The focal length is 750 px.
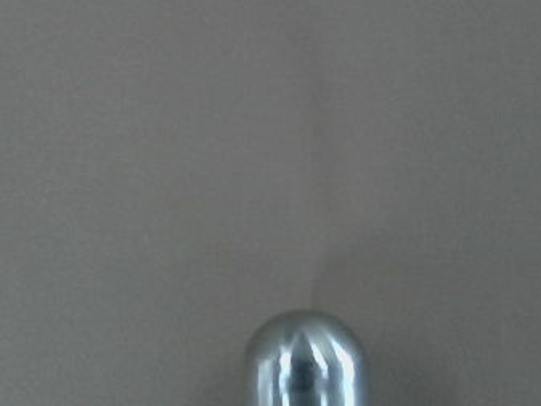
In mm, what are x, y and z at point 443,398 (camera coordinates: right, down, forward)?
(39, 44, 170)

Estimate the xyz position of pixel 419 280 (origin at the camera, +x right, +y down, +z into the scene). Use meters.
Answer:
(0.033, 0.017, 0.167)

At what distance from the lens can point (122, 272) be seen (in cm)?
16.9

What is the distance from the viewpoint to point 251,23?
16.3 centimetres

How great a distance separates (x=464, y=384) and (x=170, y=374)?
66 mm

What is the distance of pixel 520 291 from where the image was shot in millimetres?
167

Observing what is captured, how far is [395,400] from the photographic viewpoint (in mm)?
170

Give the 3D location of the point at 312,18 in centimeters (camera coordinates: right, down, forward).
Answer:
(0.9, -4.0, 16.2)

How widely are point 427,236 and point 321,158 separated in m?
0.03

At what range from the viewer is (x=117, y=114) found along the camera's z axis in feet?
0.54

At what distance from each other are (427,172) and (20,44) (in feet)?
0.31

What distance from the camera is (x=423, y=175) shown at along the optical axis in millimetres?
165

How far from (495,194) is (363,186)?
0.03 metres

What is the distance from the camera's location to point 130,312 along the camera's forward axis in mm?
169

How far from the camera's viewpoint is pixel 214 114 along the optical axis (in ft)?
0.54

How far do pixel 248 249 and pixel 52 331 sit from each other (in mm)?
49

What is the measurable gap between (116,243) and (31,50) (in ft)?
0.15

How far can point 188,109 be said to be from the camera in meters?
0.17
